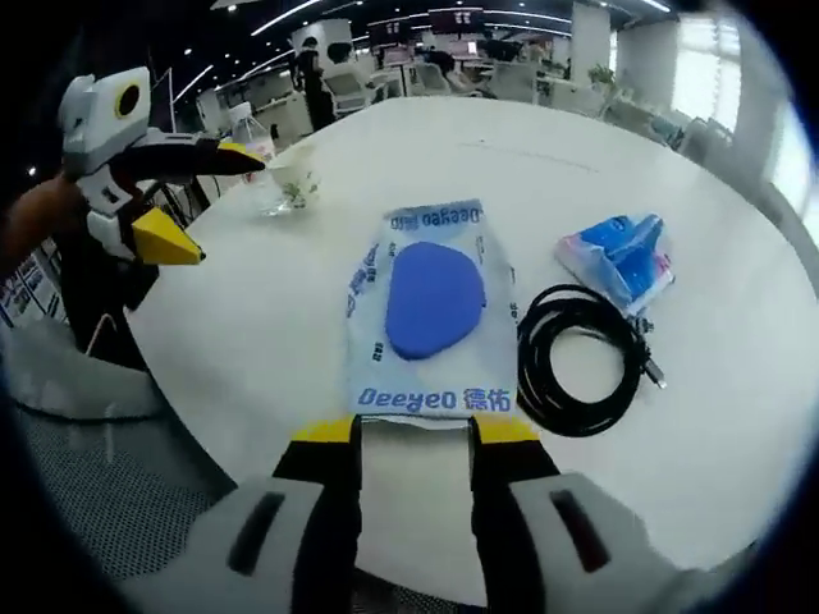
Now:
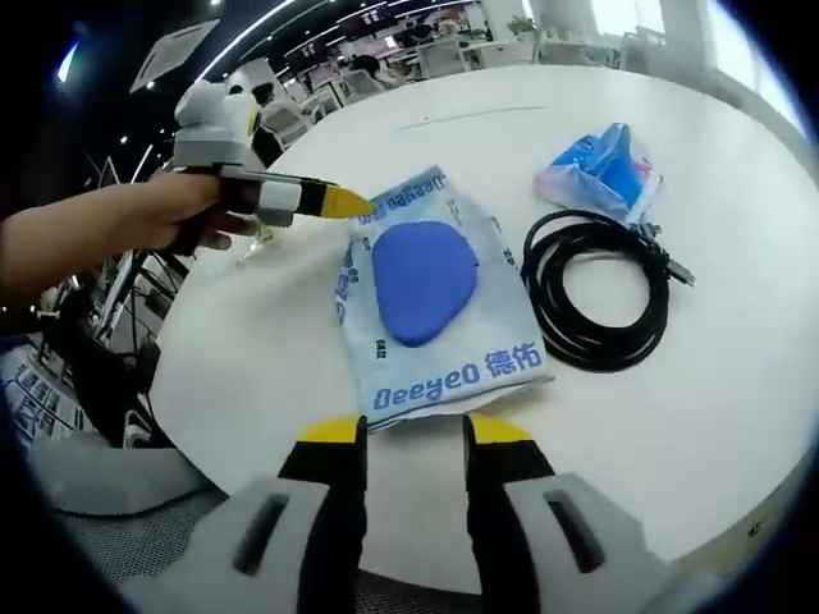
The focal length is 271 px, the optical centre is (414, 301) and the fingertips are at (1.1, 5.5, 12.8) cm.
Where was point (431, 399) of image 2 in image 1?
[410, 410]
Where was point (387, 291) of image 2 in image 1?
[397, 300]
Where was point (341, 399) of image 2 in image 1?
[327, 385]
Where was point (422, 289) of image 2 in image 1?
[430, 313]
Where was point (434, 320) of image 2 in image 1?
[431, 342]
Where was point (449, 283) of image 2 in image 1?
[454, 313]
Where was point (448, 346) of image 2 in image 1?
[436, 369]
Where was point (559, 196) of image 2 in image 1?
[577, 267]
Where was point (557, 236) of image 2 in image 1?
[561, 304]
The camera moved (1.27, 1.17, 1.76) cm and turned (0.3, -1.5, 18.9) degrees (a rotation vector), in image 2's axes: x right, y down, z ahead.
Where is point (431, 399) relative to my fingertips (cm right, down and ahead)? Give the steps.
Same point in image 1: (410, 410)
Lens distortion: small
Without the rotation = (410, 410) rotated by (-0.3, 1.5, -18.9) degrees = (453, 406)
Shift in x = 453 - 431 = 22 px
Pixels from centre = 453 - 414 = 39 px
Depth = (focal length * move right - pixels from centre * move ahead) / shift = (271 * 1.27 - 39 * 1.76) / 22 = (344.17 - 68.64) / 22 = 275.53 / 22 = 12.5 cm
Right of the camera ~ 0.8 cm
Down from the camera ~ 4.7 cm
Offset = (right, down, depth) - fingertips = (0.8, 4.7, 12.5) - (1.1, 5.5, 12.8) = (-0.3, -0.8, -0.3) cm
Is that point where the fingertips would close? yes
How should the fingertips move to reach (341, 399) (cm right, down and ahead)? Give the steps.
Same point in image 1: (327, 385)
Lens distortion: small
Without the rotation = (327, 385) rotated by (-0.3, 1.5, -18.9) degrees = (366, 408)
Shift in x = 366 - 341 = 25 px
Pixels from centre = 366 - 414 = -48 px
Depth = (focal length * move right - pixels from centre * move ahead) / shift = (271 * 1.27 - (-48) * 1.76) / 25 = (344.17 - (-84.48)) / 25 = 428.65 / 25 = 17.1 cm
Right of the camera ~ -5.0 cm
Down from the camera ~ 6.7 cm
Offset = (right, down, depth) - fingertips = (-5.0, 6.7, 17.1) - (1.1, 5.5, 12.8) = (-6.1, 1.2, 4.3) cm
Is that point where the fingertips would close? no
